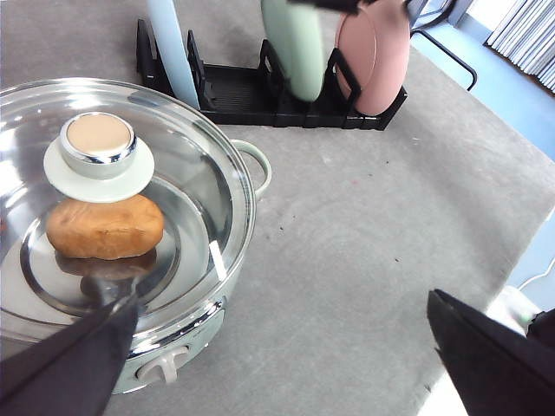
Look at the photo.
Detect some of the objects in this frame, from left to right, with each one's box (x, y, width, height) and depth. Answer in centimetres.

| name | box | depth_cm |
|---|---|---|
| glass pot lid | [0, 78, 255, 263] | 40.8 |
| brown bread roll | [47, 195, 117, 65] | 33.7 |
| light blue plate | [147, 0, 52, 109] | 41.2 |

